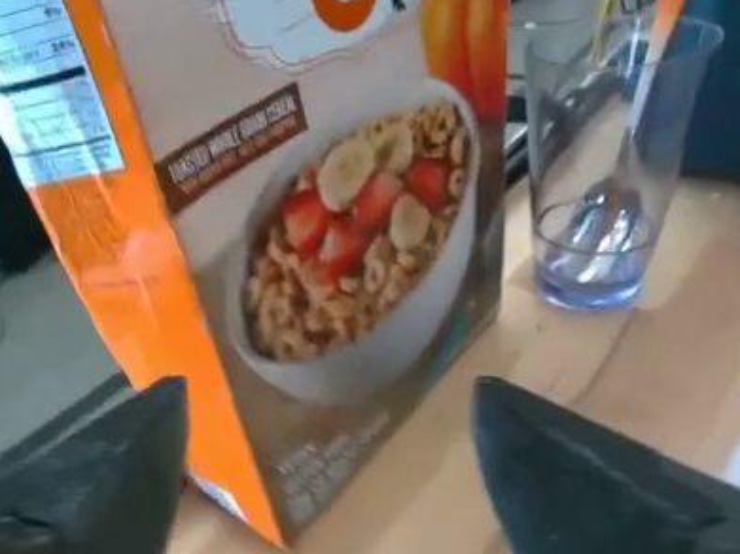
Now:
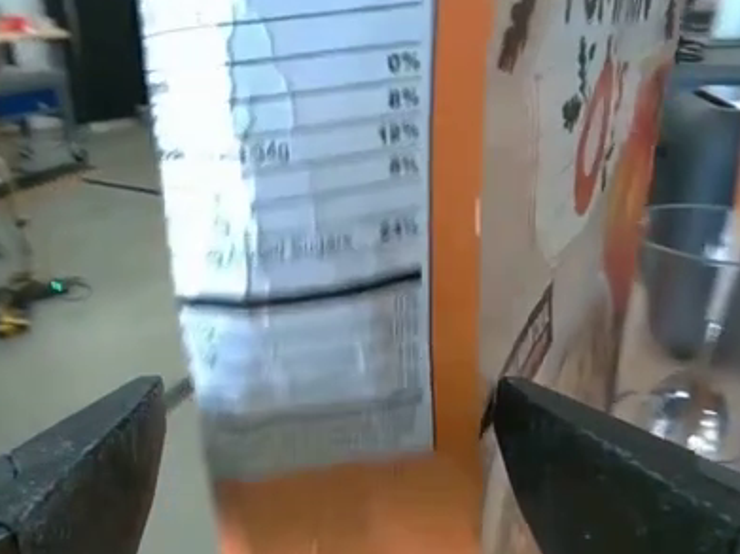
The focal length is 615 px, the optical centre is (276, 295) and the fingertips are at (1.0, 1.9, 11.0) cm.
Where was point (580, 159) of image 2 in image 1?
out of view
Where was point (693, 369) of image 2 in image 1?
[615, 174]
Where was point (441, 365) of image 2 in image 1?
[114, 121]
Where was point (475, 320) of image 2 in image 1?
[123, 92]
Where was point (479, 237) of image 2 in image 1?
[111, 46]
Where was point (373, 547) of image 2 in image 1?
[118, 229]
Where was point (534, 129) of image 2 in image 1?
out of view
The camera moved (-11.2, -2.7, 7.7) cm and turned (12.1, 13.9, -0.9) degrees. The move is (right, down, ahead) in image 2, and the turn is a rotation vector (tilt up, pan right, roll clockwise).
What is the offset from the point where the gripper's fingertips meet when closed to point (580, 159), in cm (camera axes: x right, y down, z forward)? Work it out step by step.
Match in image 1: out of view, so can't triangulate
Depth by eye ≈ 14.4 cm
Right of the camera = (x − centre x) × depth ÷ focal length = (580 − 276) × 14.4 ÷ 615 = 7.1 cm
Down from the camera = (y − centre y) × depth ÷ focal length = (159 − 295) × 14.4 ÷ 615 = -3.2 cm
From the fingertips = (right, down, depth) − fingertips = (7.1, -3.2, 14.4) − (1.0, 1.9, 11.0) = (6.1, -5.1, 3.4) cm
Would closing now pinch that exact spot? no
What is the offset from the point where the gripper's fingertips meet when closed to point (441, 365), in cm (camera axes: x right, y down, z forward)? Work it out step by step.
Match in image 1: (114, 121)
Lens distortion: small
Corrected for the turn = (114, 121) rotated by (-12.1, -13.9, 0.9) degrees = (-48, 242)
Shift in x = -48 − 441 = -489 px
Pixels from centre = -48 − 276 = -324 px
Depth = (focal length × move right − pixels from centre × move ahead) ÷ shift = (615 × (-11.2) − (-324) × 7.7) ÷ (-489) = (-6888 − (-2494.8)) ÷ (-489) = -4393.2 ÷ (-489) = 9.0 cm
Right of the camera = (x − centre x) × depth ÷ focal length = (441 − 276) × 9.0 ÷ 615 = 2.4 cm
Down from the camera = (y − centre y) × depth ÷ focal length = (365 − 295) × 9.0 ÷ 615 = 1.0 cm
From the fingertips = (right, down, depth) − fingertips = (2.4, 1.0, 9.0) − (1.0, 1.9, 11.0) = (1.4, -0.9, -2.0) cm
Would closing now pinch that exact spot? maybe
